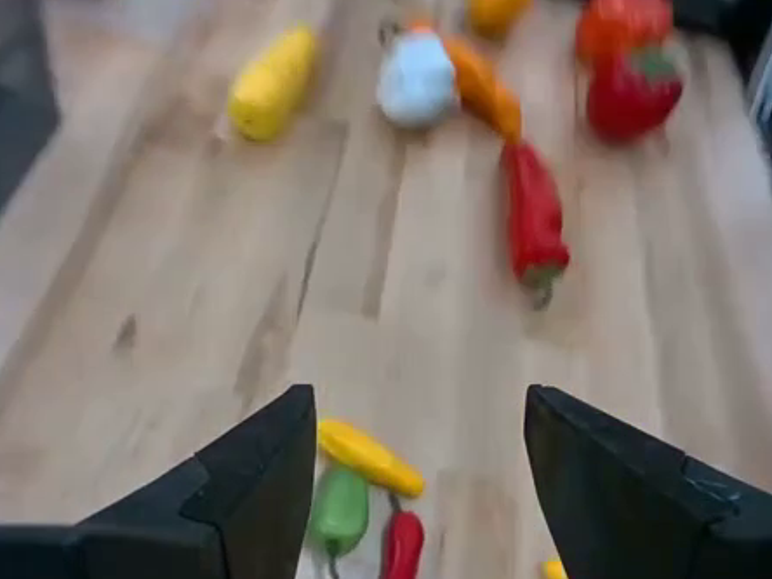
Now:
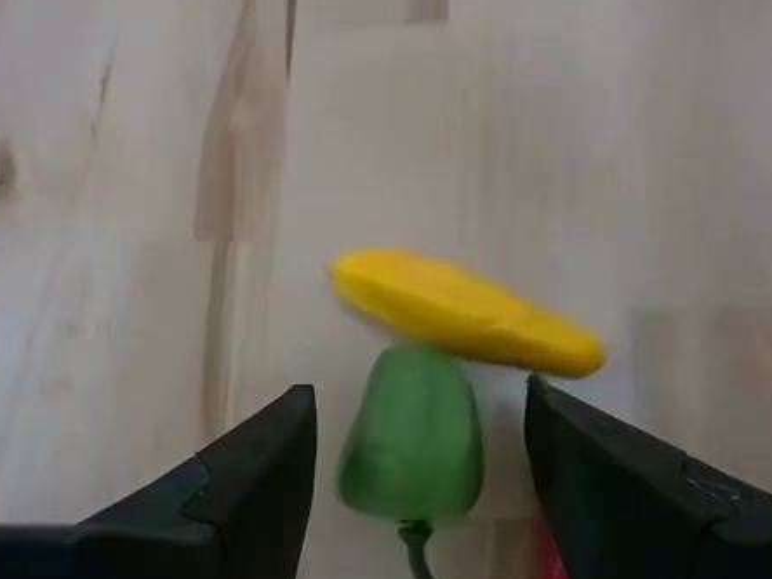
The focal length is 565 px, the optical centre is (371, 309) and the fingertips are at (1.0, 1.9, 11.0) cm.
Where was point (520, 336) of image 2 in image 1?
[390, 472]
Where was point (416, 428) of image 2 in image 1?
[346, 499]
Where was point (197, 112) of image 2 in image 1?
[246, 329]
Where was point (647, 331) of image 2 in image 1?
[443, 483]
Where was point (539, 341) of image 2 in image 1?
[397, 476]
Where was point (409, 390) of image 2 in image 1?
[341, 485]
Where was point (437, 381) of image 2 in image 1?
[353, 483]
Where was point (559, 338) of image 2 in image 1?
[406, 476]
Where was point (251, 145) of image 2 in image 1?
[271, 353]
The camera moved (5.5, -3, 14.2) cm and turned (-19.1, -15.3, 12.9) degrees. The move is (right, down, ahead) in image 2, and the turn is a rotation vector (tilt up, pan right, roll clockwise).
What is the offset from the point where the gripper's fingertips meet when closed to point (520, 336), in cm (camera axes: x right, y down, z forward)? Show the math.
Match in image 1: (390, 472)
Lens distortion: small
Without the rotation = (390, 472) rotated by (19.1, 15.3, -12.9) degrees = (558, 257)
Disparity in y = 257 - 336 = -79 px
Pixels from centre = 257 - 309 = -52 px
Depth = (focal length * move down - pixels from centre * move ahead) / disparity = (565 * (-3) - (-52) * 14.2) / (-79) = (-1695 - (-738.4)) / (-79) = -956.6 / (-79) = 12.1 cm
Right of the camera = (x - centre x) * depth / focal length = (520 - 371) * 12.1 / 565 = 3.2 cm
Down from the camera = (y - centre y) * depth / focal length = (336 - 309) * 12.1 / 565 = 0.6 cm
From the fingertips = (right, down, depth) - fingertips = (3.2, 0.6, 12.1) - (1.0, 1.9, 11.0) = (2.2, -1.3, 1.1) cm
Is that point where the fingertips would close? no
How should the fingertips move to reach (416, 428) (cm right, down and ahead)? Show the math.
Match in image 1: (346, 499)
Lens distortion: small
Without the rotation = (346, 499) rotated by (19.1, 15.3, -12.9) degrees = (518, 291)
Disparity in y = 291 - 428 = -137 px
Pixels from centre = 291 - 309 = -18 px
Depth = (focal length * move down - pixels from centre * move ahead) / disparity = (565 * (-3) - (-18) * 14.2) / (-137) = (-1695 - (-255.6)) / (-137) = -1439.4 / (-137) = 10.5 cm
Right of the camera = (x - centre x) * depth / focal length = (416 - 371) * 10.5 / 565 = 0.8 cm
Down from the camera = (y - centre y) * depth / focal length = (428 - 309) * 10.5 / 565 = 2.2 cm
From the fingertips = (right, down, depth) - fingertips = (0.8, 2.2, 10.5) - (1.0, 1.9, 11.0) = (-0.2, 0.3, -0.5) cm
Is that point where the fingertips would close? yes
